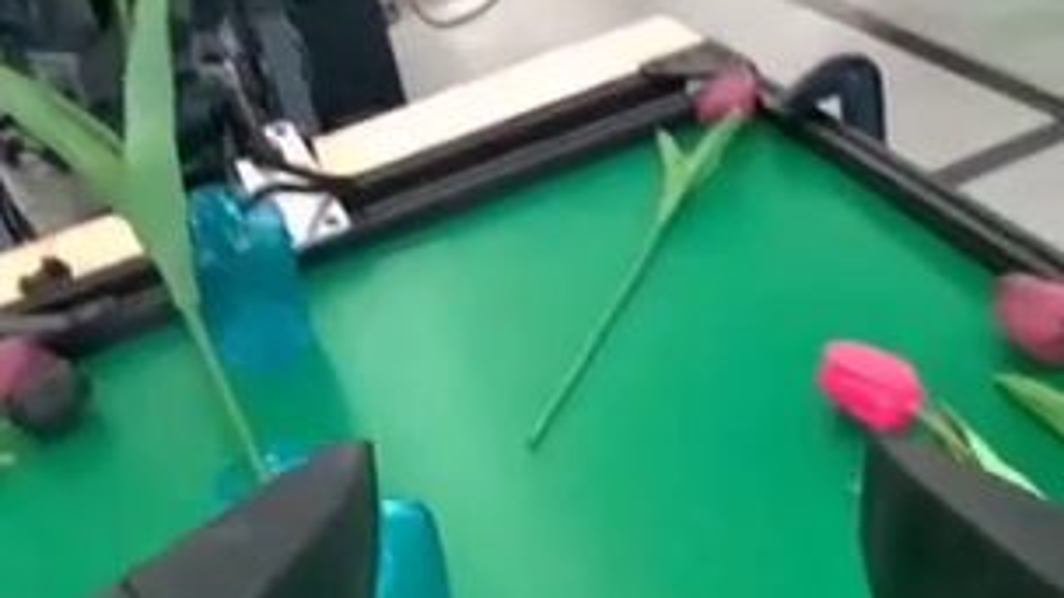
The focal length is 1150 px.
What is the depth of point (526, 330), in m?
0.62
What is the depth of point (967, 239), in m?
0.58
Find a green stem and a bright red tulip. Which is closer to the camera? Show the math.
Green stem: pixel (663, 218), depth ≈ 66.8 cm
Bright red tulip: pixel (873, 386), depth ≈ 49.0 cm
Compare the depths: 49.0 < 66.8
Answer: bright red tulip
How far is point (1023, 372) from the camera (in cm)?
51.2
